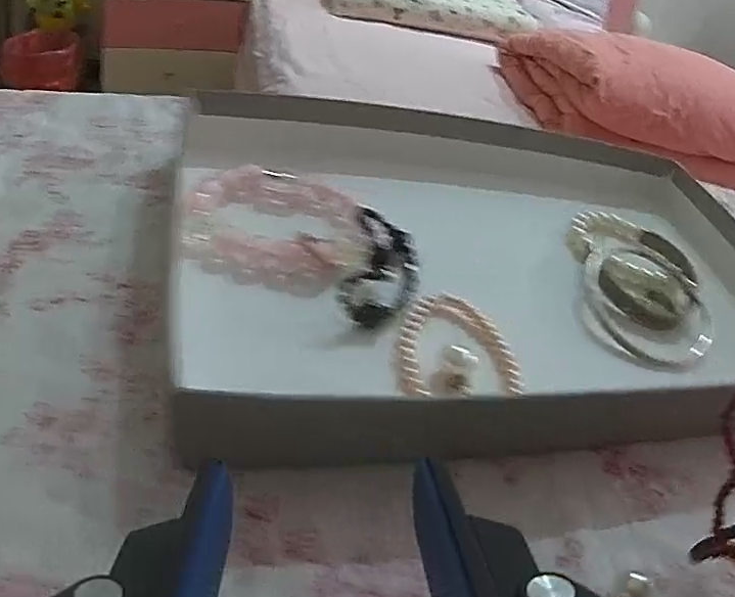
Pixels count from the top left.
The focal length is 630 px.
Q1. What's the as-the-crow-flies distance from point (182,57) to the grey tray near (429,428)? Use cm.
A1. 186.8 cm.

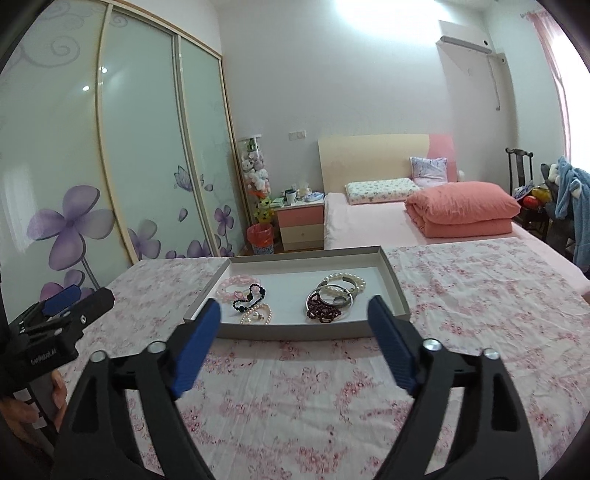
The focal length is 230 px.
Q2. What's the as-the-crow-flies distance from the pink floral cloth near (479,295) to point (371,225)? Use cm.
A2. 116.6 cm.

